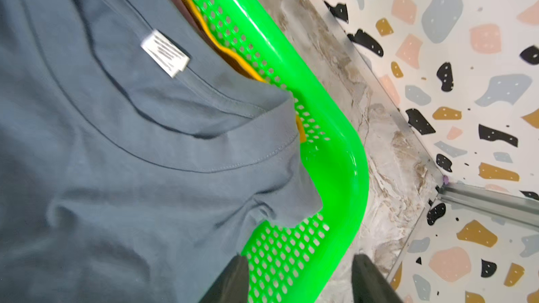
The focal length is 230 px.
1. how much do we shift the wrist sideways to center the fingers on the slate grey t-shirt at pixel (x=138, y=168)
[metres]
Close to 0.112 m left.
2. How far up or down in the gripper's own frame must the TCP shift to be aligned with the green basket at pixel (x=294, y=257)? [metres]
Go 0.090 m down.
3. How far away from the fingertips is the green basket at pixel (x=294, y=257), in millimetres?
115 mm.
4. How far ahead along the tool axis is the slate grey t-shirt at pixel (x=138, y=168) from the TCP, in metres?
The slate grey t-shirt at pixel (x=138, y=168): 0.066 m.
